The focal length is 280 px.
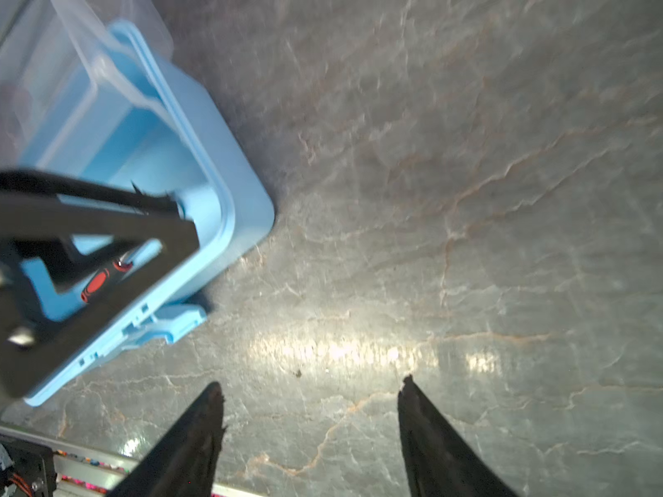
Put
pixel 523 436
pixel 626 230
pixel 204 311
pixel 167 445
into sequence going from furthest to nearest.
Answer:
pixel 204 311 > pixel 523 436 > pixel 626 230 > pixel 167 445

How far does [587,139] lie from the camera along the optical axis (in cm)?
17.1

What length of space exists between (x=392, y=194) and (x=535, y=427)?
16.4 cm

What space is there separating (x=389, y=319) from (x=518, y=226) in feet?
0.320

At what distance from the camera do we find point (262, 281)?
229 millimetres

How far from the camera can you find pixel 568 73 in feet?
0.559

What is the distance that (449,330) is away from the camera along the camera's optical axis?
0.647ft

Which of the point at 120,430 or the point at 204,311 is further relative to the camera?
the point at 120,430

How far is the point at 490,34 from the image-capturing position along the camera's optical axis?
17.7 cm

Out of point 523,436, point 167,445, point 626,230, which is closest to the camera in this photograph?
point 167,445

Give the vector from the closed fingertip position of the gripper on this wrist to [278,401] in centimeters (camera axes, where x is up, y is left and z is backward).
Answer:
(-7.1, 3.8, -13.8)

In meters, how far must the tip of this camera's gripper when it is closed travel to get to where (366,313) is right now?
0.119

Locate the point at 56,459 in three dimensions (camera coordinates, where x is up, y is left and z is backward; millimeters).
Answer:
(-241, 336, -317)

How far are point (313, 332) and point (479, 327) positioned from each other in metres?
0.115

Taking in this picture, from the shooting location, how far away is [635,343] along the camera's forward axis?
174mm

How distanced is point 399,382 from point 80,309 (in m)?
0.193

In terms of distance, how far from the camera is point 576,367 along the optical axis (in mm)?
181

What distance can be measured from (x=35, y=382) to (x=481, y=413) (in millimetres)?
231

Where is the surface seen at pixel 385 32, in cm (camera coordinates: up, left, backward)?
(13.7, -3.6, -19.1)

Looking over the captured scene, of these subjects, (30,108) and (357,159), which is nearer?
(357,159)

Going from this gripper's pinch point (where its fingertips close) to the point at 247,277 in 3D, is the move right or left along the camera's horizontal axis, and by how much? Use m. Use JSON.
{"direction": "left", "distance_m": 0.064}

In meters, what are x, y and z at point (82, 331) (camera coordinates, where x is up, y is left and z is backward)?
(-0.025, 0.081, -0.084)

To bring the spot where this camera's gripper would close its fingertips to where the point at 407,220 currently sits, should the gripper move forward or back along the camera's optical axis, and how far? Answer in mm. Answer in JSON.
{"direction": "forward", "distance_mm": 102}

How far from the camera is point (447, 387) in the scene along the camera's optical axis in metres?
0.200

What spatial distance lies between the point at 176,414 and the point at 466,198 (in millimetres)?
310

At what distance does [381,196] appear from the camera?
201 mm

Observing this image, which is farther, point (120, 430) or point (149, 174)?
point (120, 430)
